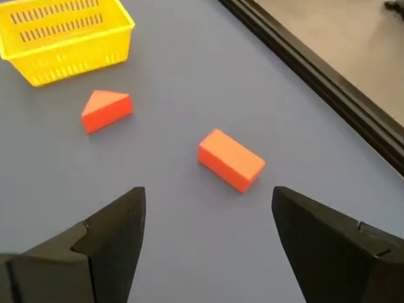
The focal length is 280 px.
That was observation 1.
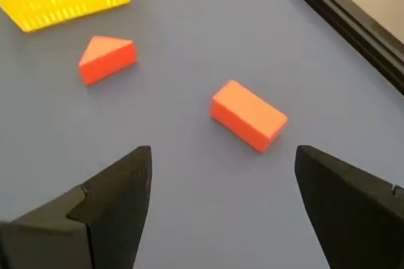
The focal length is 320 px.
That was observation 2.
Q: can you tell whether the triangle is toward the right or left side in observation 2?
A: left
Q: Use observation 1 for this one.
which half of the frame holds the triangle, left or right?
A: left
